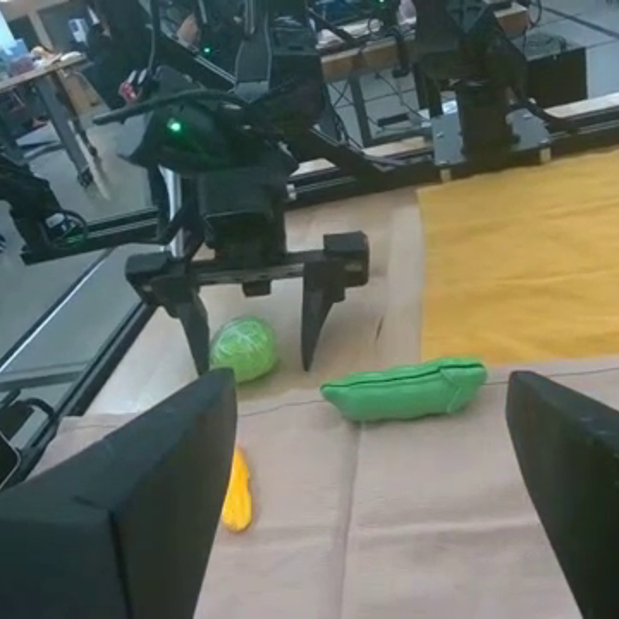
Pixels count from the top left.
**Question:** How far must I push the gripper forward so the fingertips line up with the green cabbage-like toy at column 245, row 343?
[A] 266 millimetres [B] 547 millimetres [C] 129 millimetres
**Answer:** A

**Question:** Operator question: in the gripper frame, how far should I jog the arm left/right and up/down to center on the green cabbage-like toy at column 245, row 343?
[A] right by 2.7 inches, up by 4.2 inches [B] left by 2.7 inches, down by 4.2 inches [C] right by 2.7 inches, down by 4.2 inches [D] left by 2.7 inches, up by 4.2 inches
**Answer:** B

